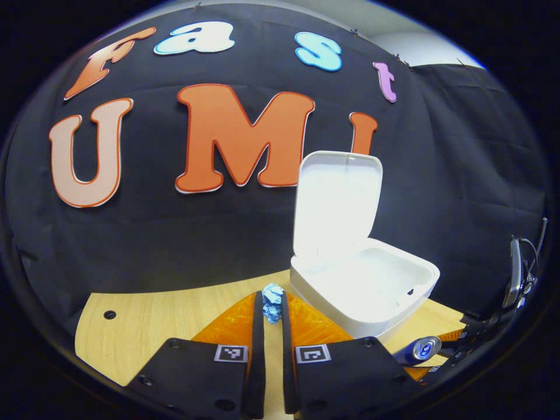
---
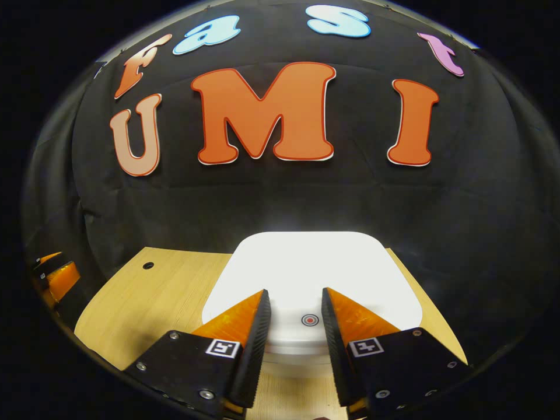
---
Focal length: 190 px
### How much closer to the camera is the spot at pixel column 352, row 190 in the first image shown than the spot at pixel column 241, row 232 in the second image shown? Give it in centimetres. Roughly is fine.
30 centimetres

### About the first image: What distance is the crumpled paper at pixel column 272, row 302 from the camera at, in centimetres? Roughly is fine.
13 centimetres

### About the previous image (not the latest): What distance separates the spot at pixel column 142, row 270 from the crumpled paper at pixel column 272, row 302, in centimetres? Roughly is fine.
49 centimetres

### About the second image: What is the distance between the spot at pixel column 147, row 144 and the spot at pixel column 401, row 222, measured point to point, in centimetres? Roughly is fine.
91 centimetres

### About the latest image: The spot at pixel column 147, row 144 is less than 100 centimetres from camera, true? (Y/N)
Y

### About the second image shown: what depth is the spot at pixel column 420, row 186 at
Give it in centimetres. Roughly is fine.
46 centimetres

